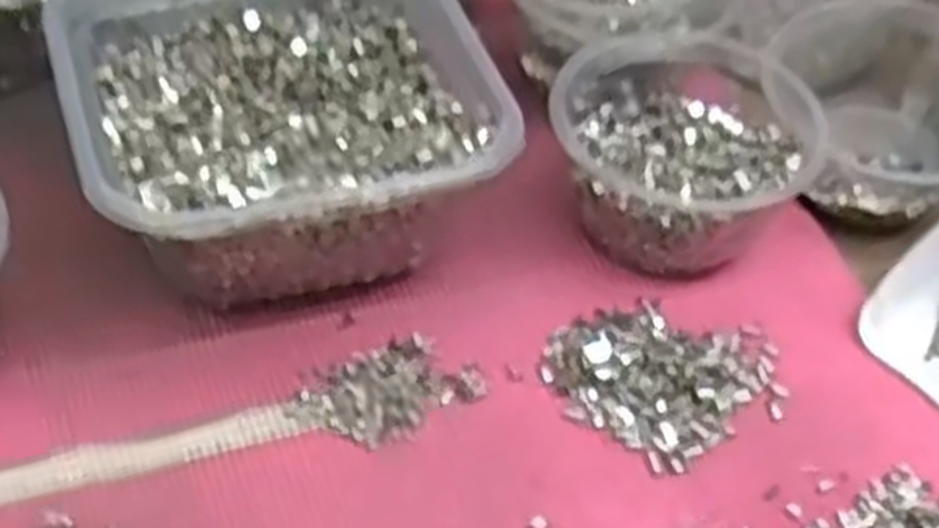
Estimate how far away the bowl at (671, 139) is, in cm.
55.2
